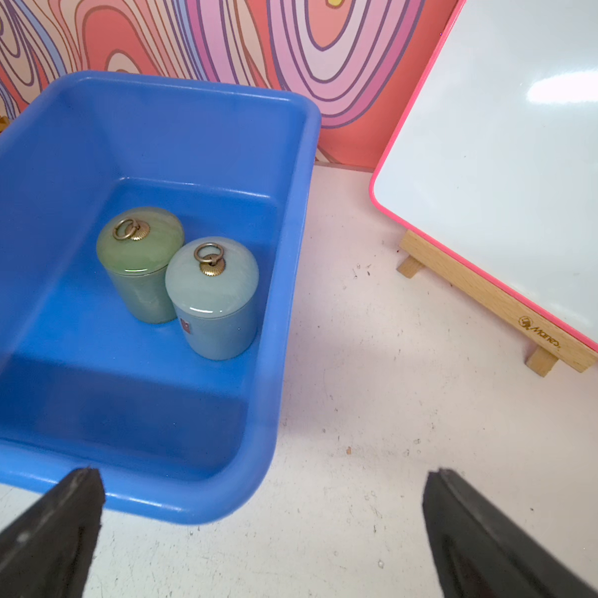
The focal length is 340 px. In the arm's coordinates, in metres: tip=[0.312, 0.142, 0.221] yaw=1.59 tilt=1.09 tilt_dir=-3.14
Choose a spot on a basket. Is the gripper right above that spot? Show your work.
Basket: pixel (294, 208)
Going straight down, the gripper lands at: (264, 534)
Error right in the image ≈ 0.020 m
Error up in the image ≈ 0.211 m
Image right, in the arm's axes = (cos(yaw), sin(yaw)) = (cos(1.59), sin(1.59)) = (-0.019, 1.000)
Image up, in the arm's axes = (-sin(yaw), cos(yaw)) = (-1.000, -0.019)
Move = error right * image right + error up * image up = 0.020 * (-0.019, 1.000) + 0.211 * (-1.000, -0.019) = (-0.211, 0.016) m
New position = tip + move = (0.312, 0.142) + (-0.211, 0.016) = (0.101, 0.158) m
Distance to move = sqrt((-0.211)^2 + 0.016^2) = 0.212 m
Lined up (within 0.02 m)? 0.212 >= 0.02, so no
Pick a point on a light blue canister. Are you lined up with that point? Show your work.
Light blue canister: pixel (211, 289)
Going straight down, the gripper lands at: (264, 534)
Error right in the image ≈ -0.047 m
Error up in the image ≈ 0.152 m
Image right, in the arm's axes = (cos(yaw), sin(yaw)) = (cos(1.59), sin(1.59)) = (-0.019, 1.000)
Image up, in the arm's axes = (-sin(yaw), cos(yaw)) = (-1.000, -0.019)
Move = error right * image right + error up * image up = -0.047 * (-0.019, 1.000) + 0.152 * (-1.000, -0.019) = (-0.151, -0.050) m
New position = tip + move = (0.312, 0.142) + (-0.151, -0.050) = (0.161, 0.092) m
Distance to move = sqrt((-0.151)^2 + (-0.050)^2) = 0.159 m
Lined up (within 0.02 m)? 0.159 >= 0.02, so no
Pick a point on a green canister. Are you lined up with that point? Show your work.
Green canister: pixel (138, 248)
Going straight down, the gripper lands at: (264, 534)
Error right in the image ≈ -0.115 m
Error up in the image ≈ 0.191 m
Image right, in the arm's axes = (cos(yaw), sin(yaw)) = (cos(1.59), sin(1.59)) = (-0.019, 1.000)
Image up, in the arm's axes = (-sin(yaw), cos(yaw)) = (-1.000, -0.019)
Move = error right * image right + error up * image up = -0.115 * (-0.019, 1.000) + 0.191 * (-1.000, -0.019) = (-0.189, -0.119) m
New position = tip + move = (0.312, 0.142) + (-0.189, -0.119) = (0.123, 0.023) m
Distance to move = sqrt((-0.189)^2 + (-0.119)^2) = 0.223 m
Lined up (within 0.02 m)? 0.223 >= 0.02, so no
